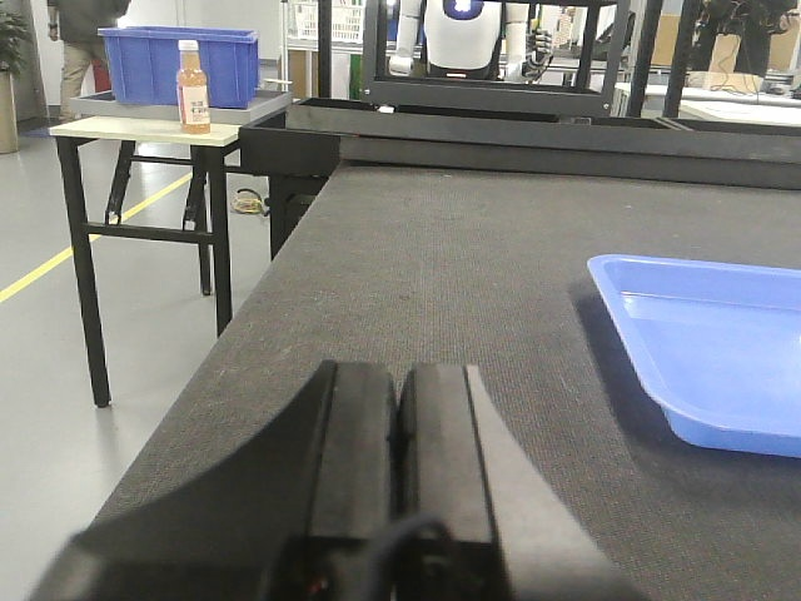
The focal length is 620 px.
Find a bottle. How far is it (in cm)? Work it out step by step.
Location: (192, 88)
Edge pixels: (189, 41), (196, 133)
Size in pixels = sqrt((196 - 189)^2 + (133 - 41)^2) = 92 px
Real size: about 16.9 cm
Distance from the camera = focal length * real size / size in pixels = 620 * 16.9 / 92 = 113.9 cm
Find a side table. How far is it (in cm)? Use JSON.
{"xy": [139, 132], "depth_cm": 120.4}
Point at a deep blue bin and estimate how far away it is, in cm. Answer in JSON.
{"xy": [177, 64], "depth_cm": 127.1}
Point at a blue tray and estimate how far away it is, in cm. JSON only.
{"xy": [720, 352], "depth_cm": 45.1}
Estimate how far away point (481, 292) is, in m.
0.54
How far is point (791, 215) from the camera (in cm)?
79.1
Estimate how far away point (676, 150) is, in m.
0.92
